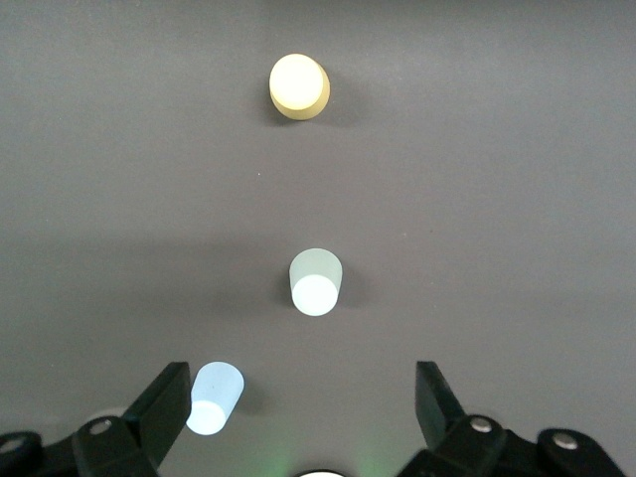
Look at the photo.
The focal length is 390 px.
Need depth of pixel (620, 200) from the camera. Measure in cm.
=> 53.0 cm.
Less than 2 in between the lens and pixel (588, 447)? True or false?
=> False.
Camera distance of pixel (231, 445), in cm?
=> 64.7 cm.
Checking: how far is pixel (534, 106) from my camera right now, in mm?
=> 497 mm.
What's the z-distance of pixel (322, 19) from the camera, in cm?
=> 47.0 cm.
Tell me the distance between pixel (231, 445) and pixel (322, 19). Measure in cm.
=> 66.3 cm.
